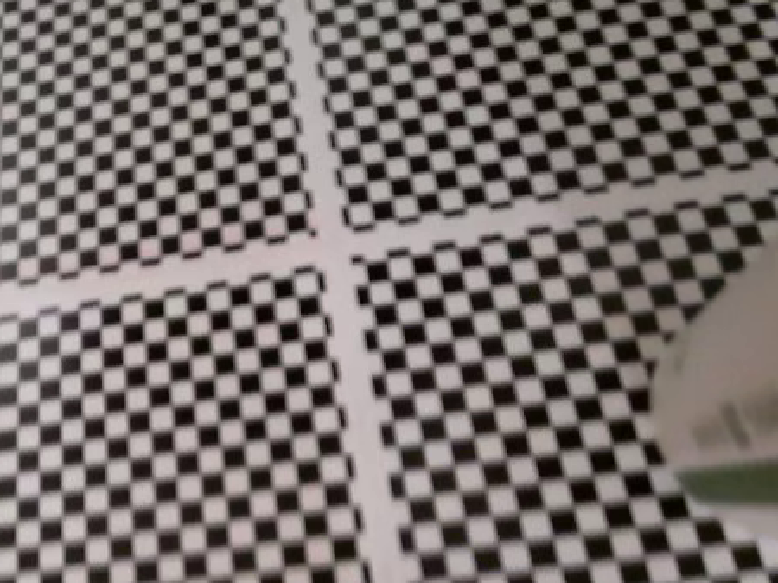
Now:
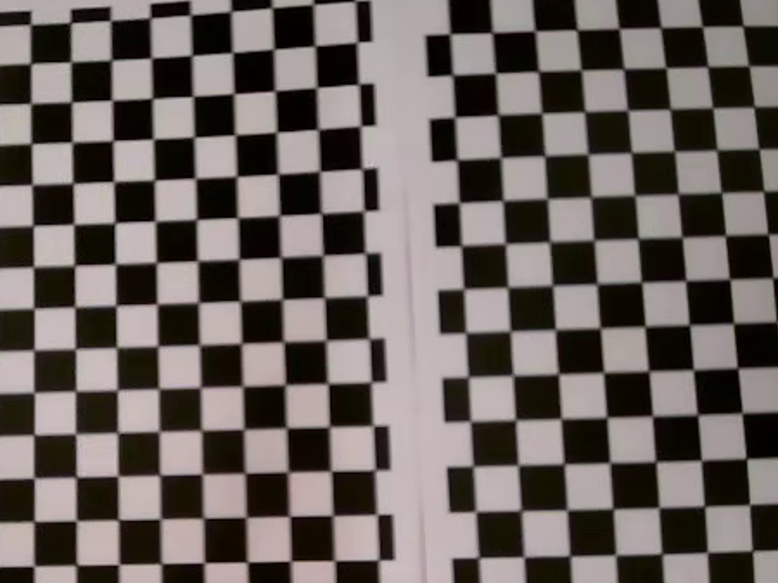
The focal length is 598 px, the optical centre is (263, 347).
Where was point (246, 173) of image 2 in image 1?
[265, 368]
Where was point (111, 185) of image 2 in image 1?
[192, 382]
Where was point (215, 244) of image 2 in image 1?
[251, 409]
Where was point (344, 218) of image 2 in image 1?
[322, 388]
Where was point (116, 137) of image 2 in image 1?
[193, 356]
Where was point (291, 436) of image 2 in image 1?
[305, 517]
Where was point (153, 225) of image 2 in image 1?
[216, 402]
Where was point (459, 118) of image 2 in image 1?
[379, 328]
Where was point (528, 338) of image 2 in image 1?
[435, 446]
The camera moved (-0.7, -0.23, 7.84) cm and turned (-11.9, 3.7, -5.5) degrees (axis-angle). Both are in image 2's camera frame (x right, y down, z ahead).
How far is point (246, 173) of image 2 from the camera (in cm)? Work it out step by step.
Match in image 1: (265, 368)
Lens distortion: small
Without the rotation = (265, 368) rotated by (11.9, -3.7, 5.5) degrees = (230, 241)
Shift in y = 241 − 173 = 68 px
Pixels from centre = 241 − 347 = -106 px
Depth = (focal length × move down − pixels from centre × move ahead) ÷ shift = (598 × (-0.23) − (-106) × 7.84) ÷ 68 = (-137.54 − (-831.04)) ÷ 68 = 693.5 ÷ 68 = 10.2 cm
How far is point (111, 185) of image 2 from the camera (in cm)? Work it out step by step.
Match in image 1: (192, 382)
Lens distortion: small
Without the rotation = (192, 382) rotated by (11.9, -3.7, 5.5) degrees = (154, 248)
Shift in y = 248 − 185 = 63 px
Pixels from centre = 248 − 347 = -99 px
Depth = (focal length × move down − pixels from centre × move ahead) ÷ shift = (598 × (-0.23) − (-99) × 7.84) ÷ 63 = (-137.54 − (-776.16)) ÷ 63 = 638.62 ÷ 63 = 10.1 cm
